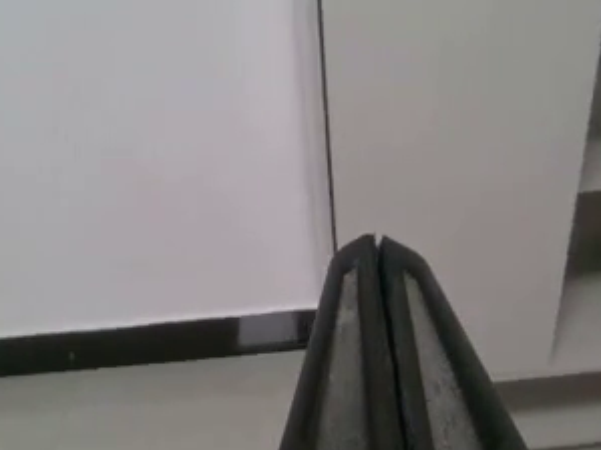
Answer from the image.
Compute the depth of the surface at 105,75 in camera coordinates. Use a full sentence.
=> As far as I can tell, the surface at 105,75 is 75.2 cm from the camera.
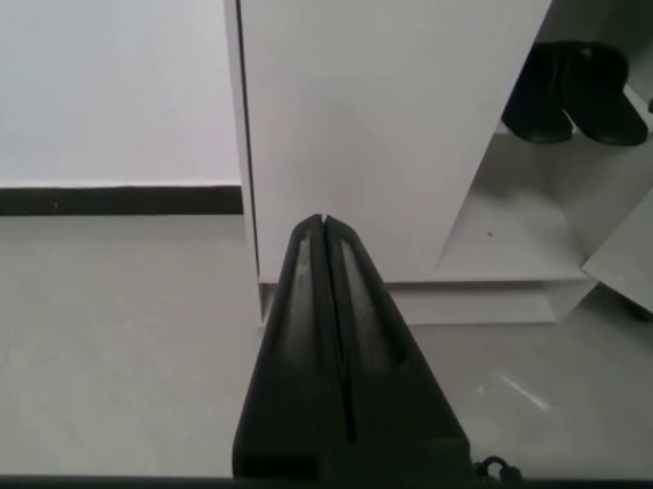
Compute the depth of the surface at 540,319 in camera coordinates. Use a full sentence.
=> As far as I can tell, the surface at 540,319 is 70.5 cm from the camera.
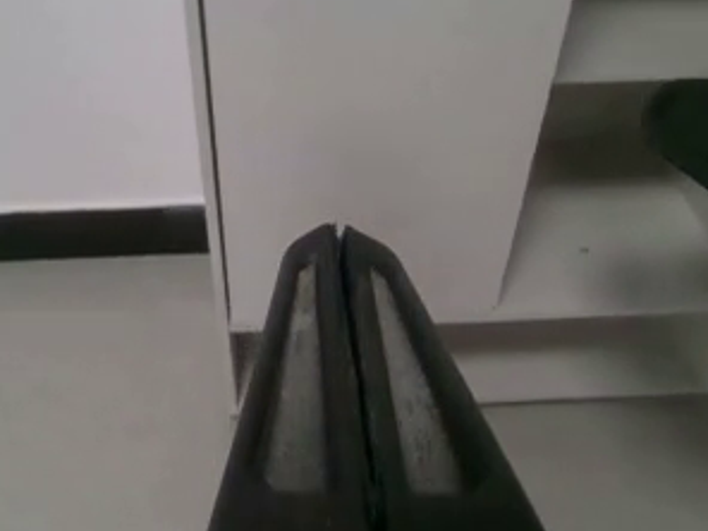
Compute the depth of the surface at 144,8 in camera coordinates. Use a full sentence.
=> As far as I can tell, the surface at 144,8 is 68.3 cm from the camera.
